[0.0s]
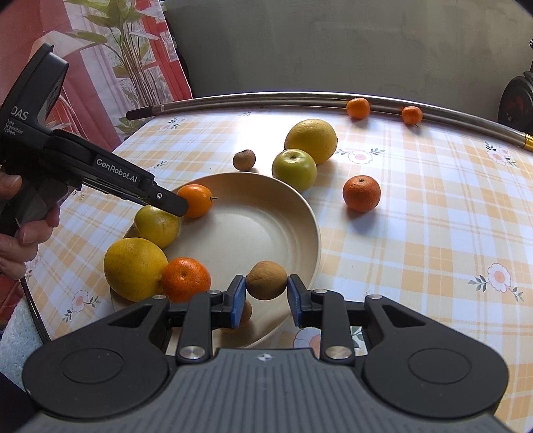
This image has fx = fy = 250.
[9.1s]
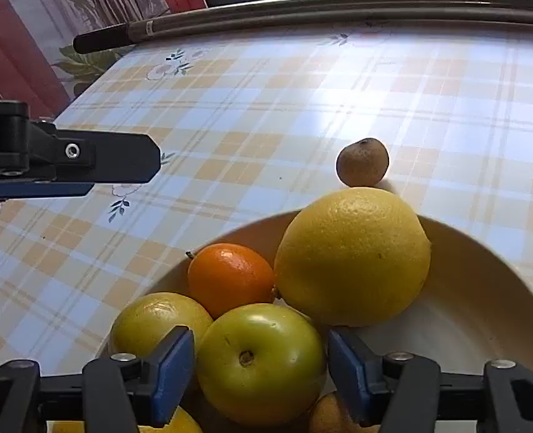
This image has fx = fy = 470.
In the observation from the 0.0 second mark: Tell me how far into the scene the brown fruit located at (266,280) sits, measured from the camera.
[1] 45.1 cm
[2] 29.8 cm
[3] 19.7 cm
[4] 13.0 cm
[4] 13.0 cm
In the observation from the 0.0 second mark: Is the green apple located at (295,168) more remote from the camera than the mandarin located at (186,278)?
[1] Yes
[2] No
[1] Yes
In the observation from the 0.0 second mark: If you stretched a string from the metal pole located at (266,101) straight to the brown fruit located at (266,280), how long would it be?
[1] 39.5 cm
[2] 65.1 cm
[1] 39.5 cm
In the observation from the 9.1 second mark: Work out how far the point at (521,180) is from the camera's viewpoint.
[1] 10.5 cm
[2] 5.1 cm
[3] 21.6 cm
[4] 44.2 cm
[3] 21.6 cm
